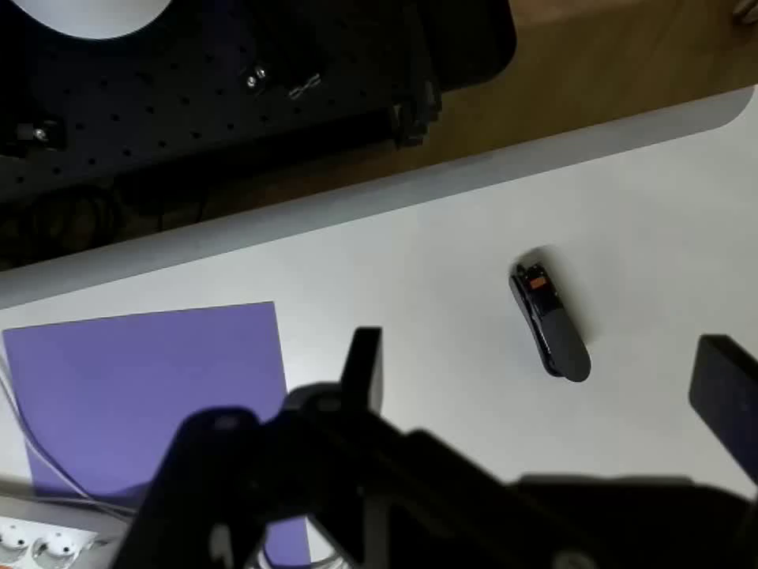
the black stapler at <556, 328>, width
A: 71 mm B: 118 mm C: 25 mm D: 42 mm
D

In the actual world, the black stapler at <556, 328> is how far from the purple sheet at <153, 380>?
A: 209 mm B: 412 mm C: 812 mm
B

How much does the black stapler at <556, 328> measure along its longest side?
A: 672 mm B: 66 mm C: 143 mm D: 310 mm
C

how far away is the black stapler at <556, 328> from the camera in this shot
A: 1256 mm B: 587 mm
B

